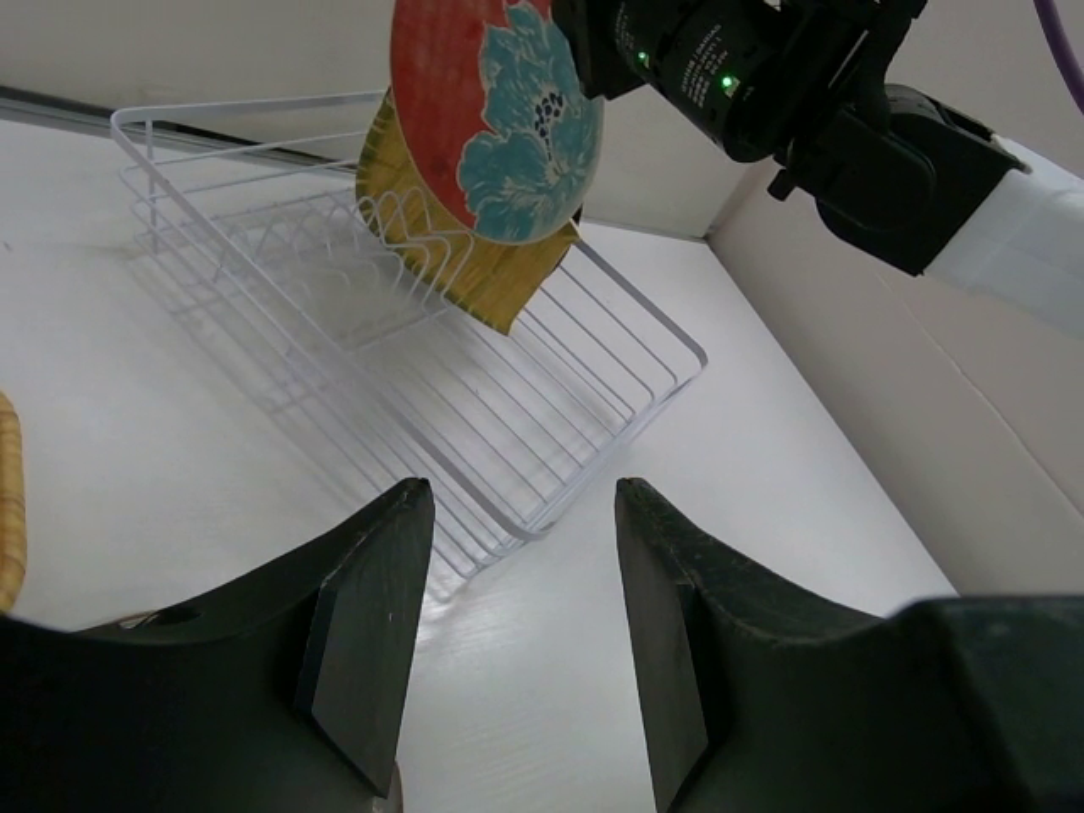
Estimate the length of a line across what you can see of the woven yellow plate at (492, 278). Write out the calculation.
Actual span ≈ 19.8 cm
Edge pixels: (363, 155), (541, 283)
Span in pixels = √((541 − 363)² + (283 − 155)²) = 219 px
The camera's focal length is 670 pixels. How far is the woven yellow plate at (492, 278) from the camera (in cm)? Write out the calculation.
Depth = focal length × actual span / span in pixels = 670 × 19.8 / 219 = 60.6 cm
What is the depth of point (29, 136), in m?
0.522
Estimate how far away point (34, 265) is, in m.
0.455
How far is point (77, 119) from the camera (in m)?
0.556
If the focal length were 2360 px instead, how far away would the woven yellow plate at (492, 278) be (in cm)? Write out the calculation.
Depth = focal length × actual span / span in pixels = 2360 × 19.8 / 219 = 213.4 cm
